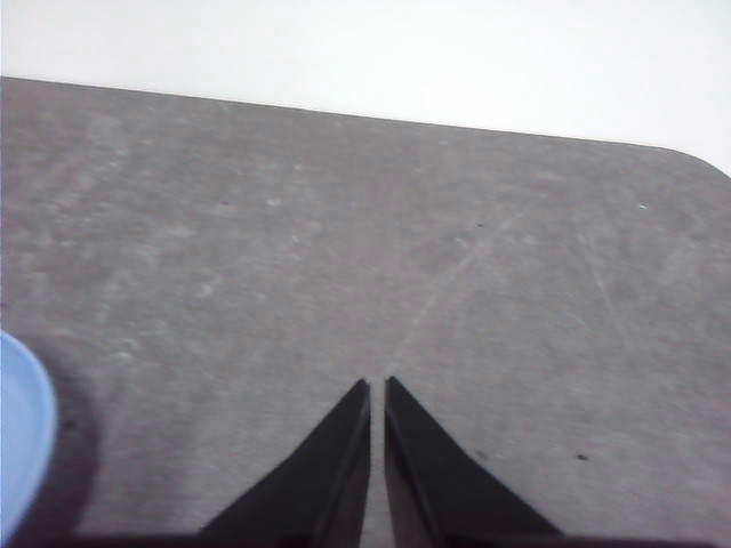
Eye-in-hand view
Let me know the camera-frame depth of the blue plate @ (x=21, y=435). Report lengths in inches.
9.0 inches
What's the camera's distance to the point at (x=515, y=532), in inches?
2.6 inches
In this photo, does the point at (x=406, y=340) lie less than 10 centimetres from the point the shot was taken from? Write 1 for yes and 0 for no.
0
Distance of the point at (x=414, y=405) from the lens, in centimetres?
10.6 centimetres
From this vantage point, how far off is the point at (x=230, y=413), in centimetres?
25.7 centimetres
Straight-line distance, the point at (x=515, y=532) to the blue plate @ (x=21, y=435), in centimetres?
24.0 centimetres
